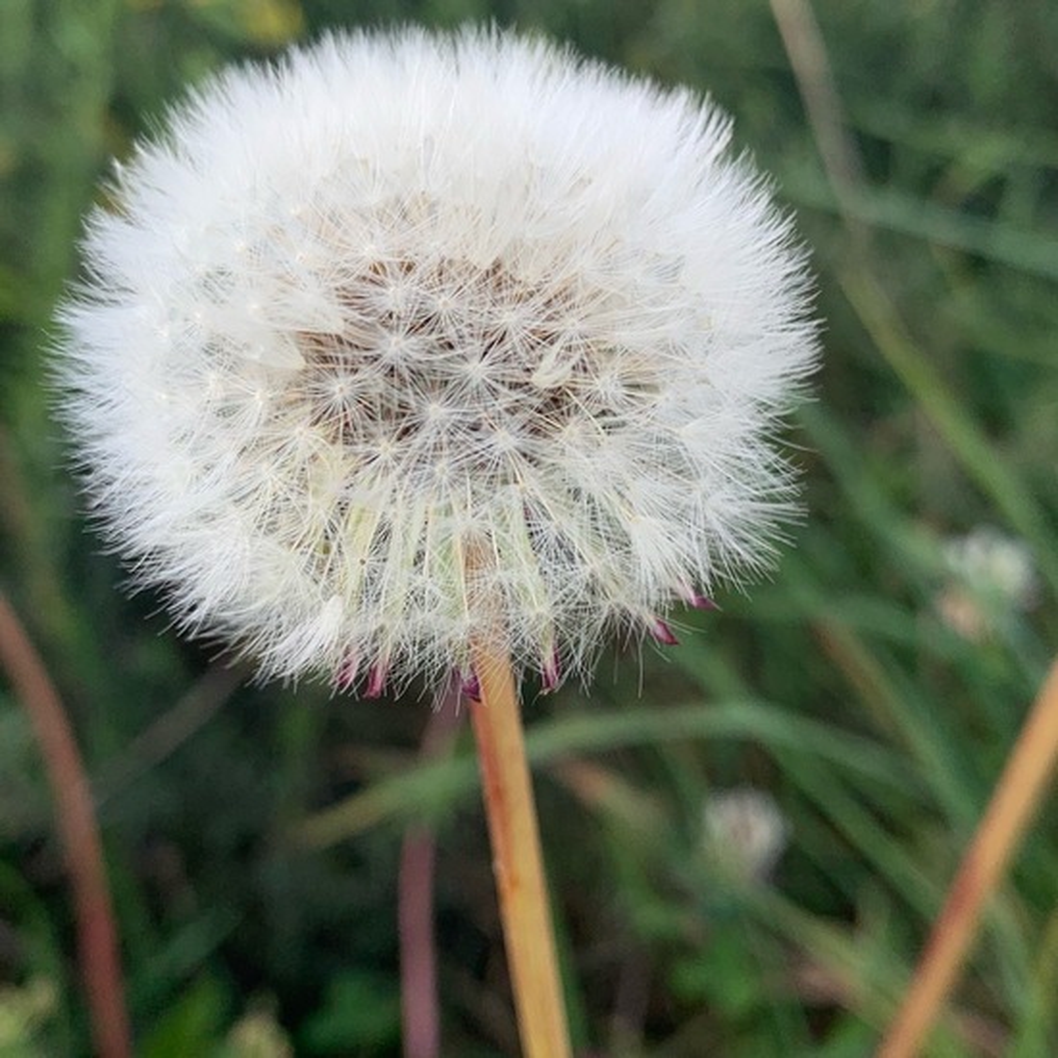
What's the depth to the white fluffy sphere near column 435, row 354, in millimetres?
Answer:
about 108 millimetres
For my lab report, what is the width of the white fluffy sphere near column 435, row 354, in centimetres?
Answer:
about 4.5 centimetres
